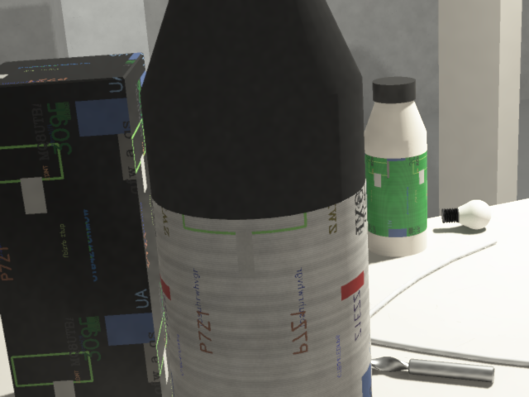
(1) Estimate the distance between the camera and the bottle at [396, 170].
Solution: 60.0 cm.
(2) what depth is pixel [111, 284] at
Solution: 39.2 cm.
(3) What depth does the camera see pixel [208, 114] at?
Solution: 26.2 cm.
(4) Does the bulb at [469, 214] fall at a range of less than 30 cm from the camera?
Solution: No.
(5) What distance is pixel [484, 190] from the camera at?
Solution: 176.6 cm.
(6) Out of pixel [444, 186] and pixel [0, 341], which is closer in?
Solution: Pixel [0, 341].
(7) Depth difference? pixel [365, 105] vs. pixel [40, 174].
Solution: 349.6 cm.
